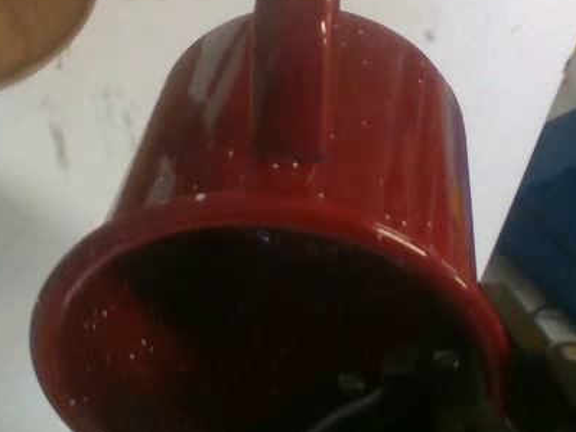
**Quick one: depth of the surface at (132, 356), in cm?**
19.7

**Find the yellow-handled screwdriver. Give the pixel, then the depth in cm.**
Not found.

**Locate the mug with one point.**
(286, 257)

**How far is the surface at (533, 7) from where the picture was taken, in cm?**
52.8

